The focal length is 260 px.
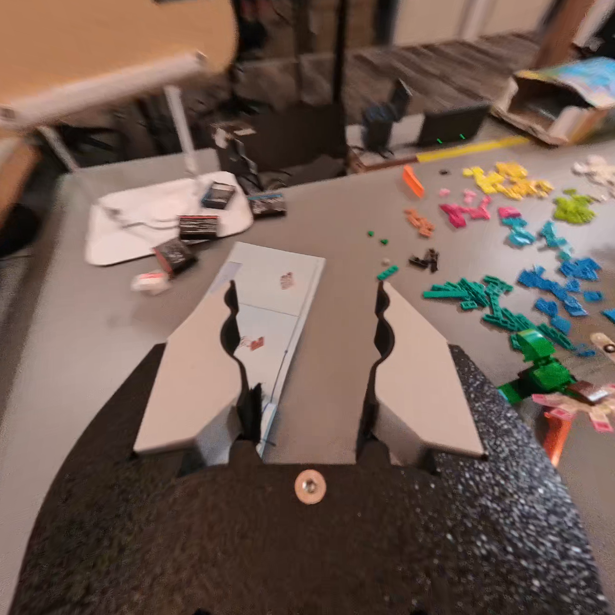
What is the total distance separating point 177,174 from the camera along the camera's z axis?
1.508 ft

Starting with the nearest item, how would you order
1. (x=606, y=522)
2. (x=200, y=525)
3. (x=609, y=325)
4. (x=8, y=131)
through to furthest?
(x=200, y=525)
(x=606, y=522)
(x=8, y=131)
(x=609, y=325)

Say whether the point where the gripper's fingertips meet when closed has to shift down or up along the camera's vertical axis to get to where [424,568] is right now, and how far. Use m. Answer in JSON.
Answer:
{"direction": "down", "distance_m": 0.056}

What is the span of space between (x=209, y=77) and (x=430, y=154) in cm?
39.3

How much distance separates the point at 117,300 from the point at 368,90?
3091mm

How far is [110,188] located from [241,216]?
24.8cm

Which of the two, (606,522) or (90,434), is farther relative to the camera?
(606,522)

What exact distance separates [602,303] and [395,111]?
429mm

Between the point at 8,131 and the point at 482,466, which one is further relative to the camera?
the point at 8,131

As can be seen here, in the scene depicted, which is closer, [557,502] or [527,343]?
[557,502]

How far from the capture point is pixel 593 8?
2212 mm

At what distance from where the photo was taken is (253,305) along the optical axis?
30.3cm

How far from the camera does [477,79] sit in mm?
2571

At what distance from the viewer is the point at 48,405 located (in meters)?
0.244

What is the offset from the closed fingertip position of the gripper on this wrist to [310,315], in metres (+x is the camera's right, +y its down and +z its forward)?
(0.004, 0.025, 0.144)

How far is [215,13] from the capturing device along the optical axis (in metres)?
0.299

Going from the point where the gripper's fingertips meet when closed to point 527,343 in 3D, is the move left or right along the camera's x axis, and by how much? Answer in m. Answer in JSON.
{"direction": "right", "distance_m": 0.187}

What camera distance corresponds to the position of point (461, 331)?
0.283 m

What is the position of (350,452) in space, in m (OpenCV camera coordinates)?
(0.037, 0.124, 0.221)

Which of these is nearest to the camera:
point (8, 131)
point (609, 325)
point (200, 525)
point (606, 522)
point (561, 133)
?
point (200, 525)

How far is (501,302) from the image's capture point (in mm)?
303

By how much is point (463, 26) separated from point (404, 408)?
16.860 ft

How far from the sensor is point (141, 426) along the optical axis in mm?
64

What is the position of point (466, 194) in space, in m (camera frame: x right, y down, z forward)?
(0.254, -0.181, 0.412)

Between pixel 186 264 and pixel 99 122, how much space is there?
258.6cm

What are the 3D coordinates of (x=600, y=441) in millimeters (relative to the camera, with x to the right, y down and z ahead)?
(253, 115, 223)

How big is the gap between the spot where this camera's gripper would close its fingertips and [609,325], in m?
0.358
